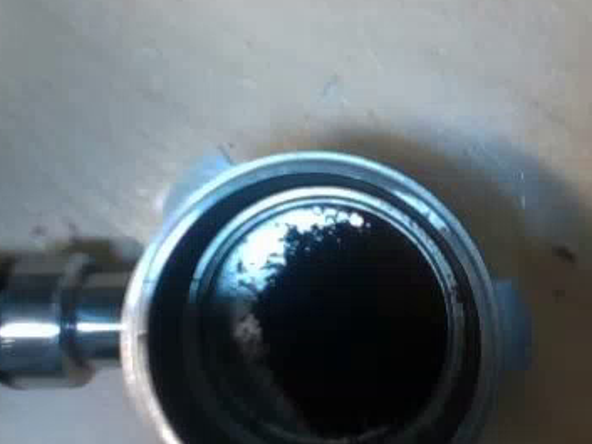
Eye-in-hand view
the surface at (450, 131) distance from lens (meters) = 0.19
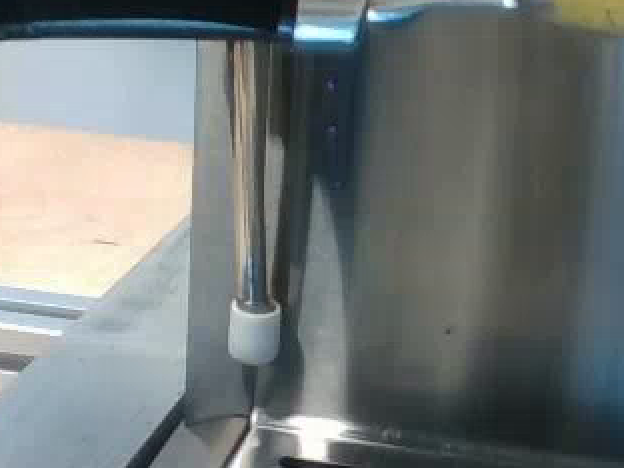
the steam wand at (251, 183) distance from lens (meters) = 0.30
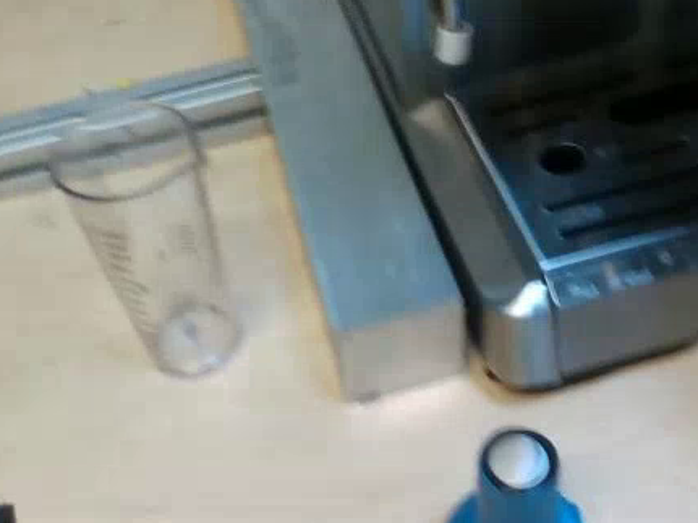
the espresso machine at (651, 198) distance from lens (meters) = 0.38
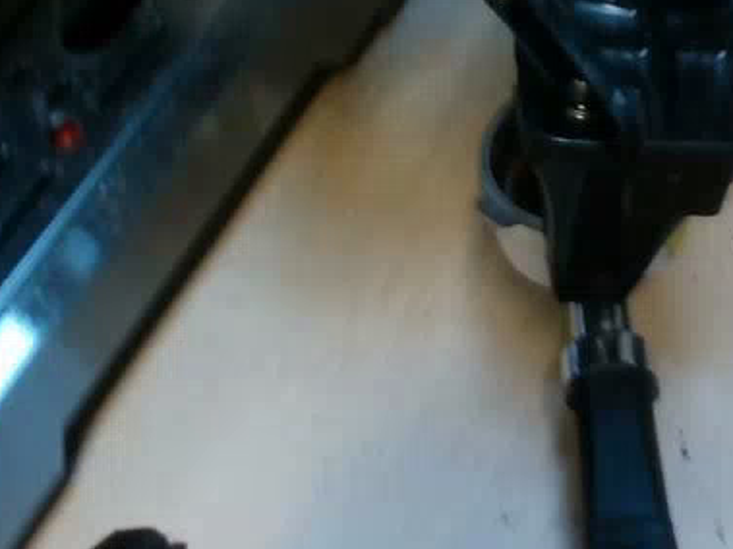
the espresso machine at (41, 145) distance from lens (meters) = 0.37
